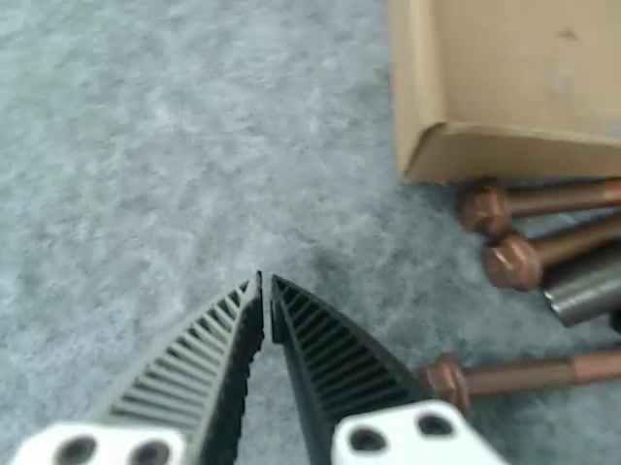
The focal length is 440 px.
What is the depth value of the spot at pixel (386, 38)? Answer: around 17.2 cm
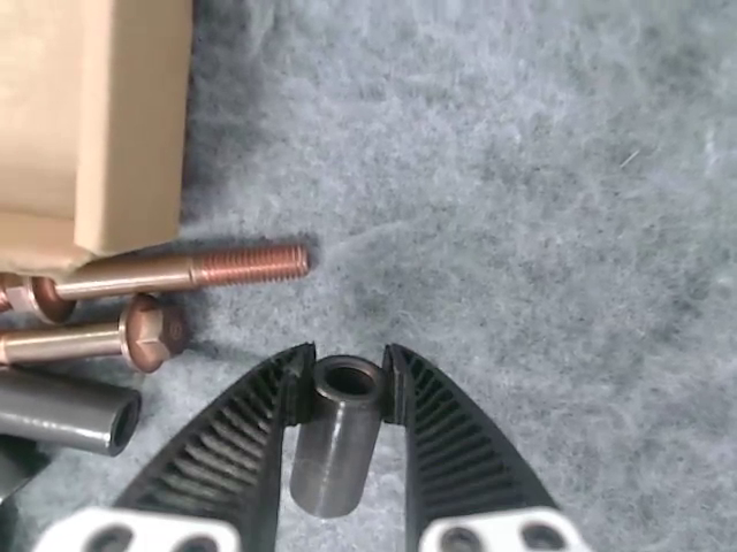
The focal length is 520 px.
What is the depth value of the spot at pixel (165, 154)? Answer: around 12.0 cm
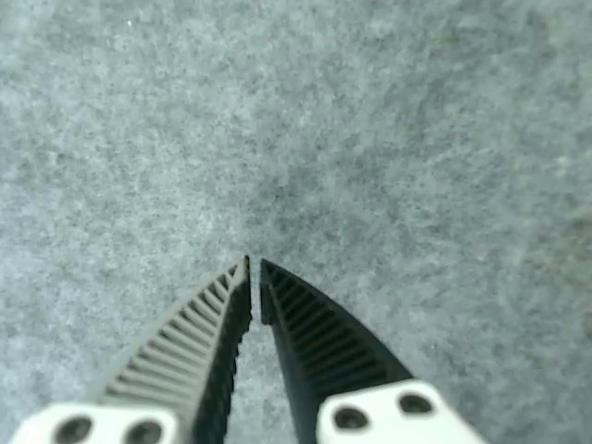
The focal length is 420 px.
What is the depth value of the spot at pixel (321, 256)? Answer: around 13.1 cm
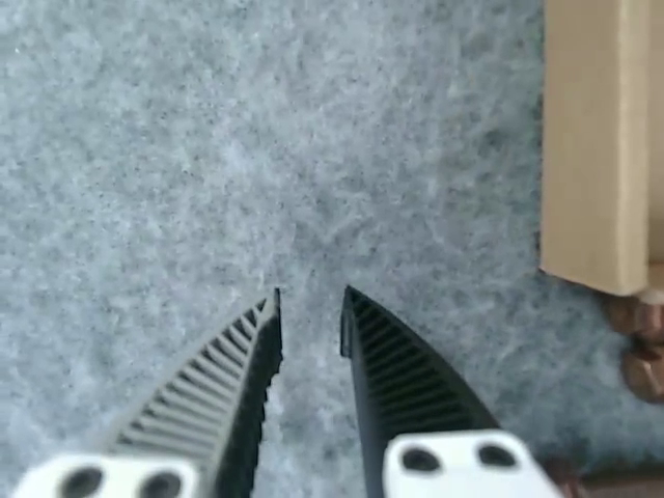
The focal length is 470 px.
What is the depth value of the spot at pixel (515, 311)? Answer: around 14.1 cm
